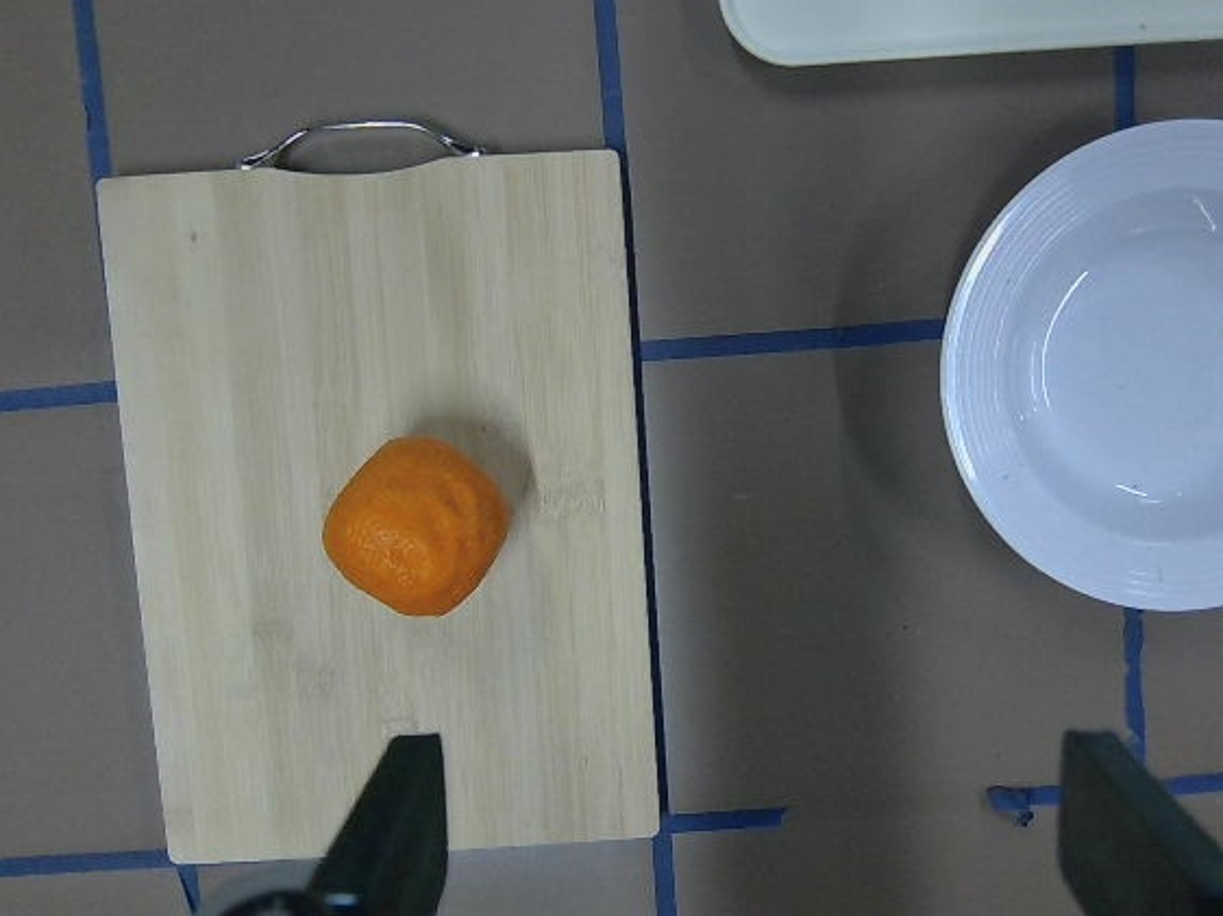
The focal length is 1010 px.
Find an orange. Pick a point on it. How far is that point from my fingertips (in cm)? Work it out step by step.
Where the fingertips would meet: pixel (743, 758), depth ~ 16.0 cm
Orange: pixel (416, 523), depth ~ 42.8 cm
Ahead = object depth - fingertip depth = 42.8 - 16.0 = 26.8 cm
Right of the fingertips ~ -11.9 cm
Down from the fingertips ~ -0.3 cm
Distance = sqrt(ahead**2 + right**2 + down**2) = sqrt(26.8**2 + (-11.9)**2 + (-0.3)**2) = 29.3 cm
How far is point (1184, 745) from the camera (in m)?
0.506
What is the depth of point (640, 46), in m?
0.466
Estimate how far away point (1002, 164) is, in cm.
47.5
